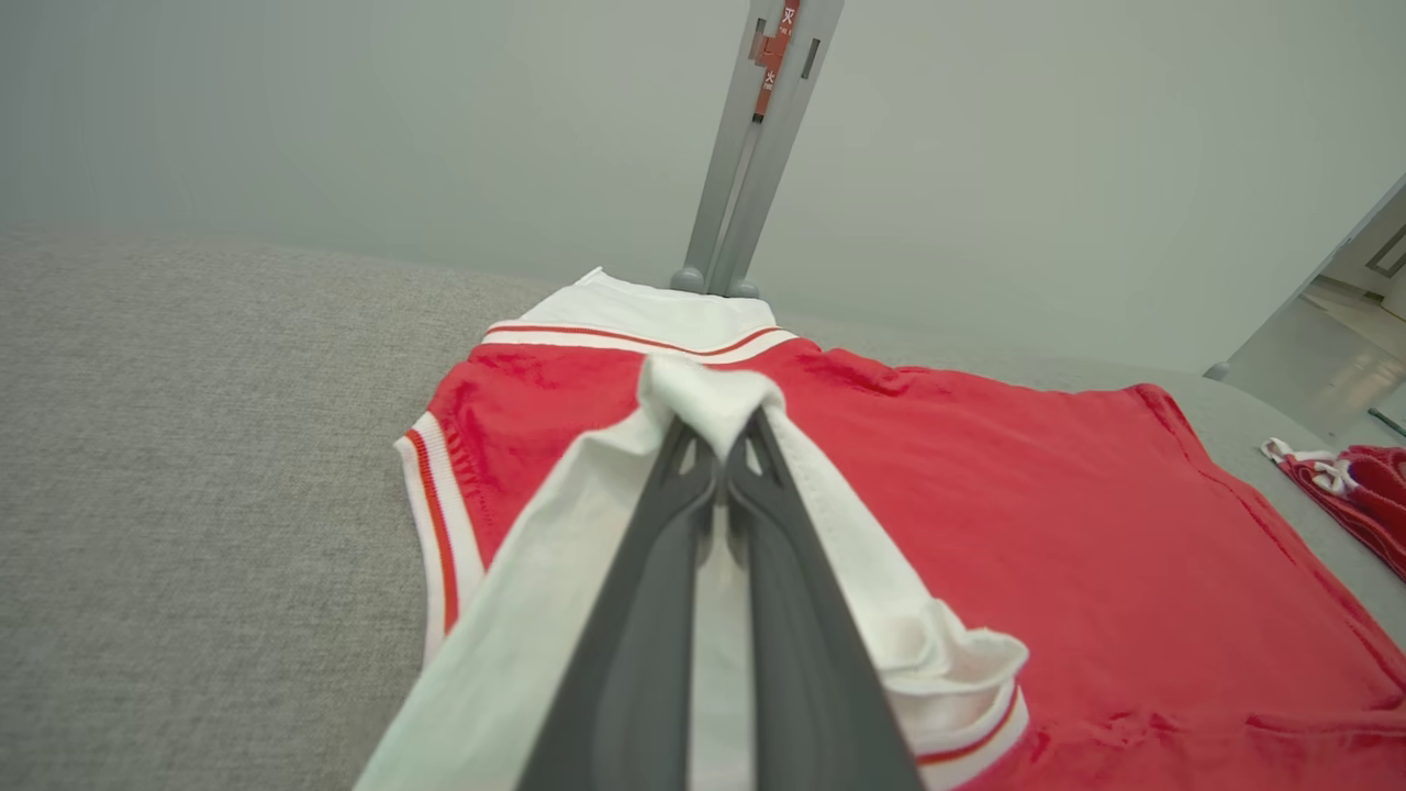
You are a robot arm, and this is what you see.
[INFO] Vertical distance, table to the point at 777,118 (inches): 2.3
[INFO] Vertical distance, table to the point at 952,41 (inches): 6.5
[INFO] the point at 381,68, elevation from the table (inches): 0.9
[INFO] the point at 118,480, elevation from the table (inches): 0.0
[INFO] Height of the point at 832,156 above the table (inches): 1.4
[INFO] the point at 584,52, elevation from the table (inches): 2.9
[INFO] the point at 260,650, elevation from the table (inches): 0.0
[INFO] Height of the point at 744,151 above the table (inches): 0.7
